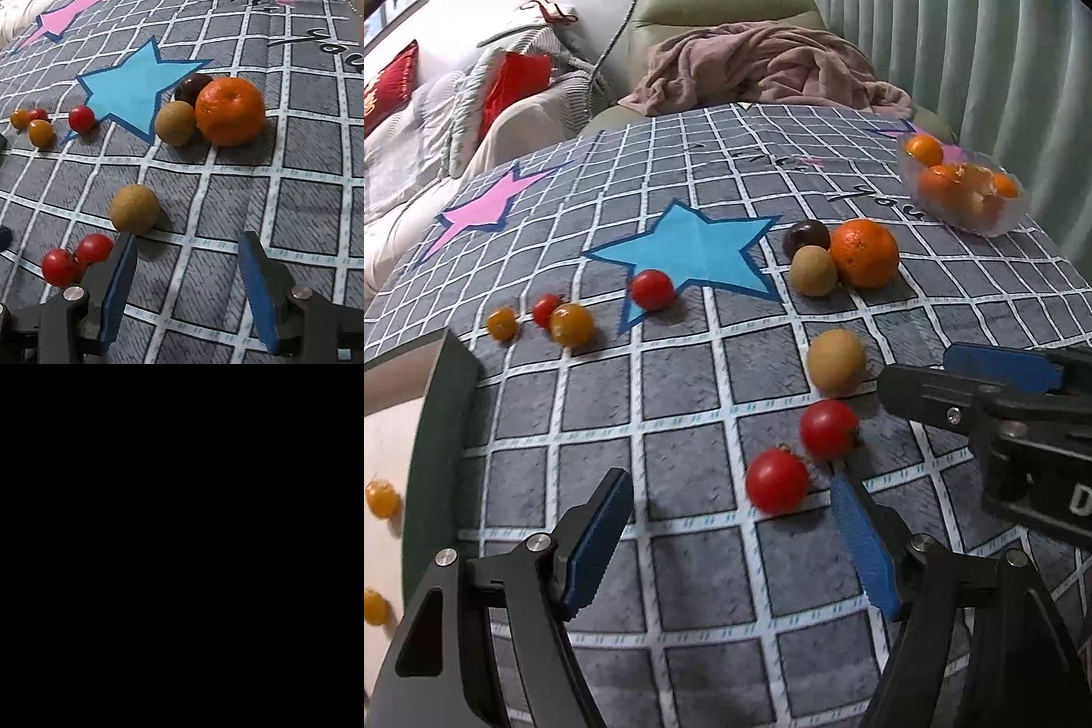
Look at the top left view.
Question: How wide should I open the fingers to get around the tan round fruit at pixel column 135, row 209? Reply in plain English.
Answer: The tan round fruit at pixel column 135, row 209: about 28 millimetres.

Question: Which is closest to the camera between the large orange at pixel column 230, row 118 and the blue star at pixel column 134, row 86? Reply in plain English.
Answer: The nearer one is the large orange.

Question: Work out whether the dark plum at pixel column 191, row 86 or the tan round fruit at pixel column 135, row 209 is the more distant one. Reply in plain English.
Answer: The dark plum is more distant.

